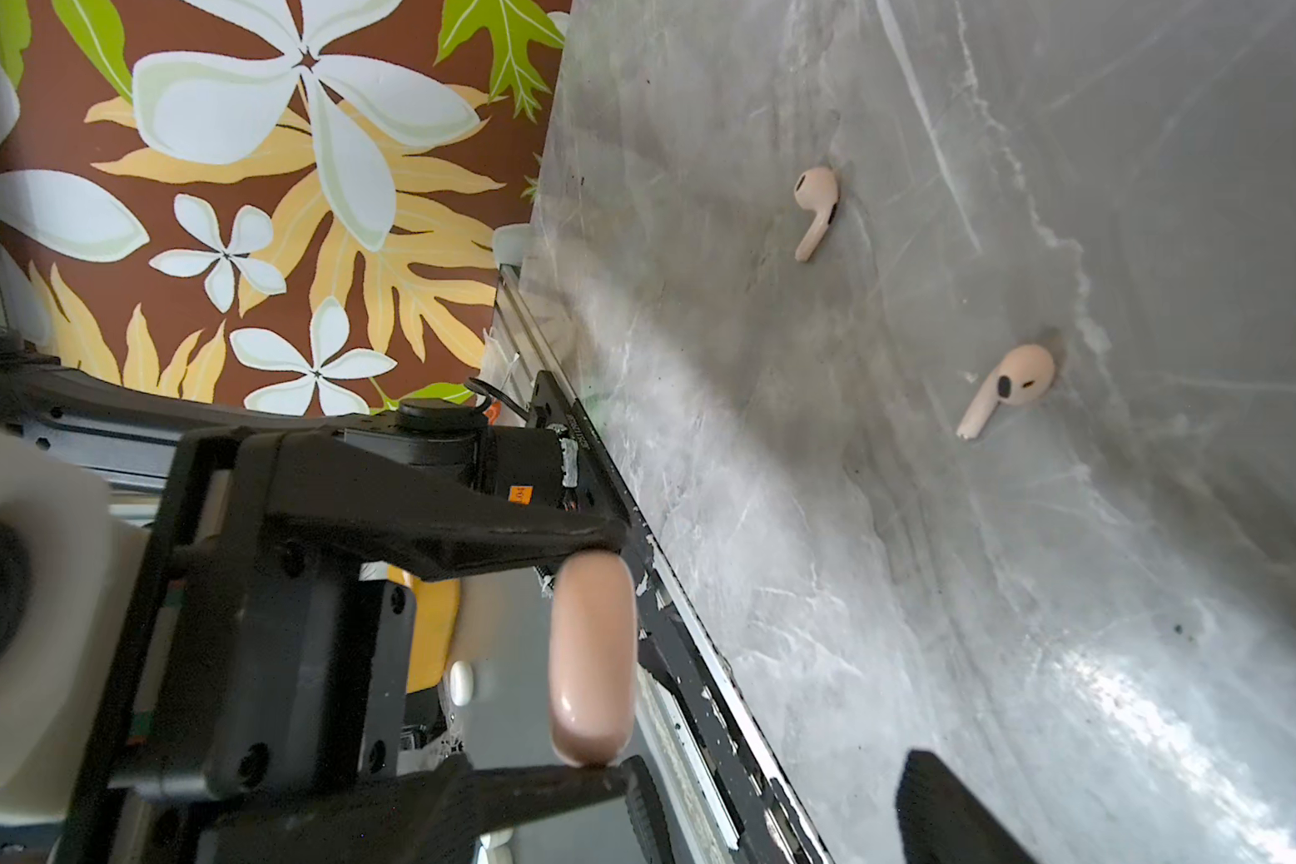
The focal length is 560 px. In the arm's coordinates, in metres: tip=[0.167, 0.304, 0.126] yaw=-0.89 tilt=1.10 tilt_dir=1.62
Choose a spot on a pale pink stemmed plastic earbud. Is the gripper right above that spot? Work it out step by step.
Pale pink stemmed plastic earbud: pixel (1021, 379)
Spot straight below the gripper: (1035, 684)
Error right in the picture ≈ 0.007 m (measured in the arm's xy plane; from this camera angle, the point appears left of the landing spot)
Error up in the picture ≈ 0.078 m
Picture right, in the arm's axes = (cos(yaw), sin(yaw)) = (cos(-0.89), sin(-0.89)) = (0.629, -0.777)
Picture up, in the arm's axes = (-sin(yaw), cos(yaw)) = (0.777, 0.629)
Move = error right × picture right + error up × picture up = 0.007 × (0.629, -0.777) + 0.078 × (0.777, 0.629) = (0.065, 0.044) m
Target = tip + move = (0.167, 0.304) + (0.065, 0.044) = (0.232, 0.348) m
Length of the move = √(0.065² + 0.044²) = 0.078 m
Lined up (within 0.02 m)? 0.078 ≥ 0.02, so no
